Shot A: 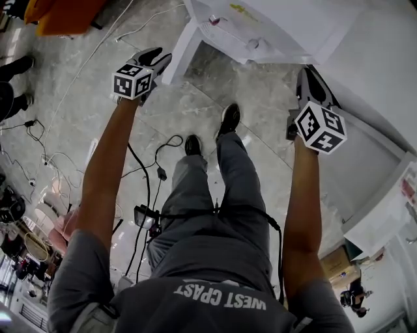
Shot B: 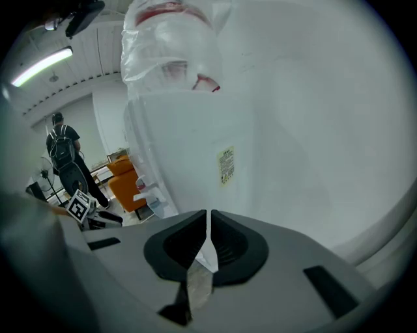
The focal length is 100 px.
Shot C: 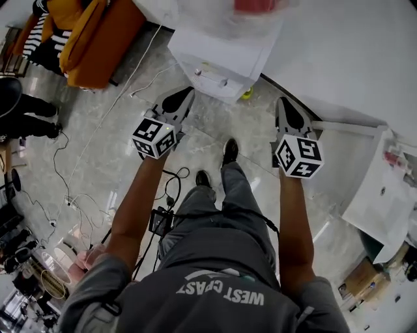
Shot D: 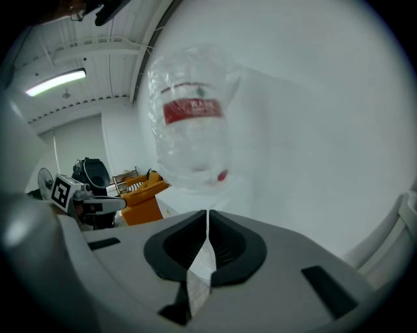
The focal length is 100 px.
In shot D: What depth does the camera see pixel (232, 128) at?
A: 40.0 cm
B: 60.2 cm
A: 40.0 cm
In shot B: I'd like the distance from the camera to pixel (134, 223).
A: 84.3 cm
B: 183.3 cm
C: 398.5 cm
A: 84.3 cm
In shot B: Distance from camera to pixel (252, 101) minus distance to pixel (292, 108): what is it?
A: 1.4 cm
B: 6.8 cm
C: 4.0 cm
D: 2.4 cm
B: 6.8 cm
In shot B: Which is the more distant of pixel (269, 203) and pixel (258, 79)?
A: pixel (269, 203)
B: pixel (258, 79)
A: pixel (269, 203)
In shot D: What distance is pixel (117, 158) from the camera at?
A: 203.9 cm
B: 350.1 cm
A: 203.9 cm
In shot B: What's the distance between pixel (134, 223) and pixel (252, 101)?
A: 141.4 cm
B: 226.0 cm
A: 141.4 cm
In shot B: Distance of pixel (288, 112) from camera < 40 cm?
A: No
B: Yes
B: Yes
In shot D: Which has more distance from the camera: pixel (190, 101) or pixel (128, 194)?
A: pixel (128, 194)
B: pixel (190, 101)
A: pixel (128, 194)
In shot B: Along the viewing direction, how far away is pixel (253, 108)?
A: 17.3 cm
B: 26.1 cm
B: 26.1 cm
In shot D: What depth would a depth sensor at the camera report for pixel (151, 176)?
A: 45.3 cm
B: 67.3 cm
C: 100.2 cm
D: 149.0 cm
D: 149.0 cm
